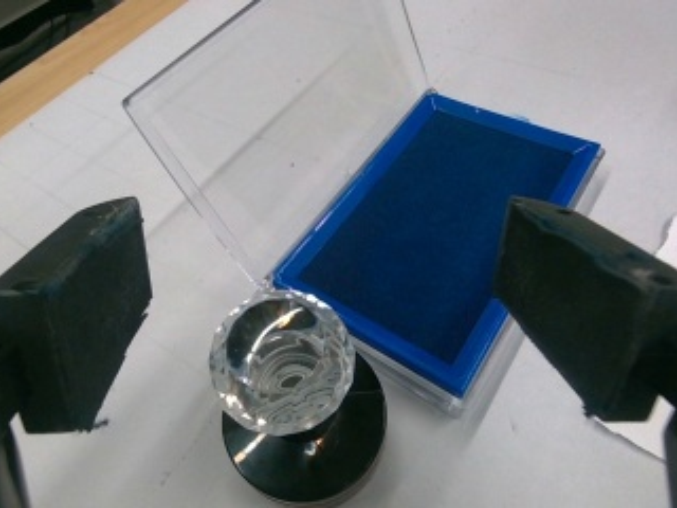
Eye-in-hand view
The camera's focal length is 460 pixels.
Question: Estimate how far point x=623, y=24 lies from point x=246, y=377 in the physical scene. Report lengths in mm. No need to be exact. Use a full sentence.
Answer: The 3D distance between point x=246, y=377 and point x=623, y=24 comes to 311 millimetres.

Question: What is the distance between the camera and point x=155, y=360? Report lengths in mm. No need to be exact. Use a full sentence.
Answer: Relative to the camera, point x=155, y=360 sits at a depth of 180 millimetres.

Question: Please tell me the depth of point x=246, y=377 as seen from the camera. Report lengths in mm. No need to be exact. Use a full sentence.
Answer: Seen from the camera, point x=246, y=377 lies at a depth of 103 millimetres.

